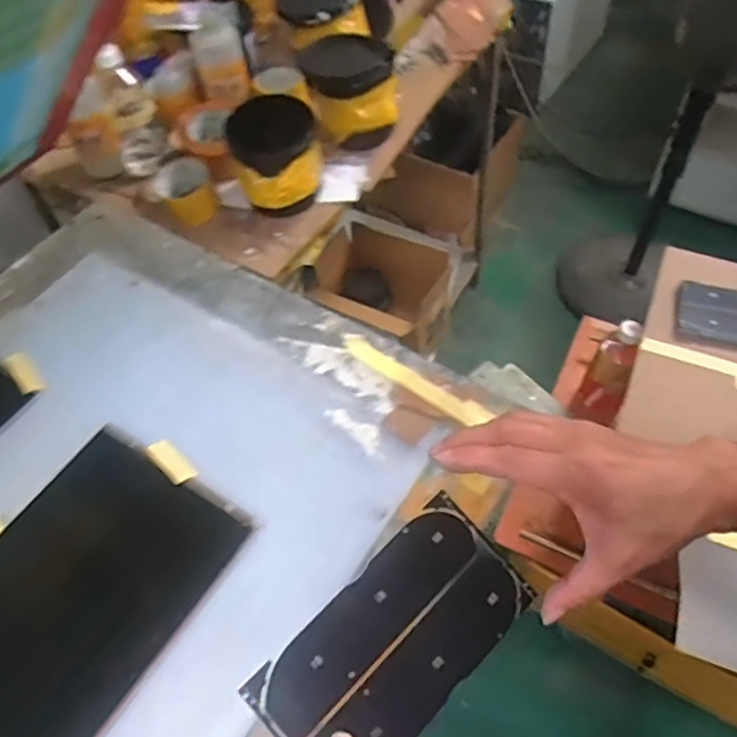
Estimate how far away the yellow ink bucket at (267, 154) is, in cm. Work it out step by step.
Opposite edges: (273, 94), (273, 215)
True span ~ 16.3 cm
Span in pixels = 215 - 94 = 121 px
Focal length ~ 620 px
Depth = focal length * true span / span in pixels = 620 * 16.3 / 121 = 83.5 cm
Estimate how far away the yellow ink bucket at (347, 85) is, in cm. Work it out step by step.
Opposite edges: (347, 34), (348, 151)
True span ~ 17.4 cm
Span in pixels = sqrt((348 - 347)**2 + (151 - 34)**2) = 117 px
Depth = focal length * true span / span in pixels = 620 * 17.4 / 117 = 92.2 cm
